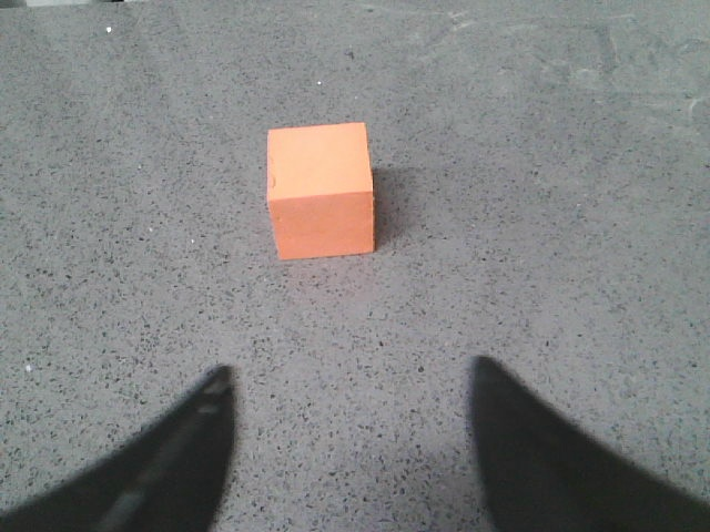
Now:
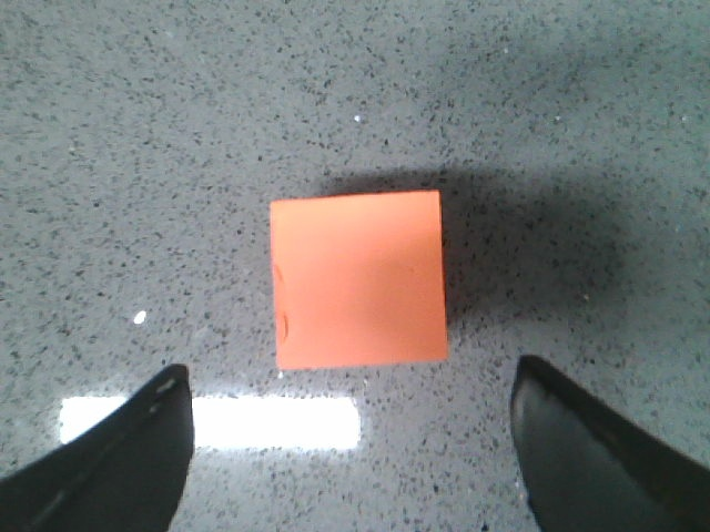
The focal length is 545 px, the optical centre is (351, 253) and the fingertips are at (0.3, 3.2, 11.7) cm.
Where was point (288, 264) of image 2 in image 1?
[277, 155]
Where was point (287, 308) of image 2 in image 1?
[275, 173]
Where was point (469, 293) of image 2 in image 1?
[397, 227]
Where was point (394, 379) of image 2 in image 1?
[347, 277]
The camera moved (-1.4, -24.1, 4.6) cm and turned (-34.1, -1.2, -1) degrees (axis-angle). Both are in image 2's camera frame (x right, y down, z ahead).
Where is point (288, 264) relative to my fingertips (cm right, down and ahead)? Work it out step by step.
Same point in image 1: (277, 155)
Lens distortion: small
Without the rotation = (277, 155) rotated by (34.1, 1.2, 1) degrees = (269, -280)
Shift in y = -280 - 264 = -544 px
Pixels from centre = -280 - 253 = -533 px
Depth = (focal length * move down - pixels from centre * move ahead) / shift = (545 * (-24.1) - (-533) * 4.6) / (-544) = (-13134.5 - (-2451.8)) / (-544) = -10682.7 / (-544) = 19.6 cm
Right of the camera = (x - centre x) * depth / focal length = (288 - 351) * 19.6 / 545 = -2.3 cm
Down from the camera = (y - centre y) * depth / focal length = (264 - 253) * 19.6 / 545 = 0.4 cm
Offset = (right, down, depth) - fingertips = (-2.3, 0.4, 19.6) - (0.3, 3.2, 11.7) = (-2.6, -2.8, 7.9) cm
Would closing now pinch that exact spot? no
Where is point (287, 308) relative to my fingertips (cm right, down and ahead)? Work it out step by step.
Same point in image 1: (275, 173)
Lens distortion: small
Without the rotation = (275, 173) rotated by (34.1, 1.2, 1) degrees = (269, -246)
Shift in y = -246 - 308 = -554 px
Pixels from centre = -246 - 253 = -499 px
Depth = (focal length * move down - pixels from centre * move ahead) / shift = (545 * (-24.1) - (-499) * 4.6) / (-554) = (-13134.5 - (-2295.4)) / (-554) = -10839.1 / (-554) = 19.6 cm
Right of the camera = (x - centre x) * depth / focal length = (287 - 351) * 19.6 / 545 = -2.3 cm
Down from the camera = (y - centre y) * depth / focal length = (308 - 253) * 19.6 / 545 = 2.0 cm
Offset = (right, down, depth) - fingertips = (-2.3, 2.0, 19.6) - (0.3, 3.2, 11.7) = (-2.6, -1.2, 7.9) cm
Would closing now pinch that exact spot? no
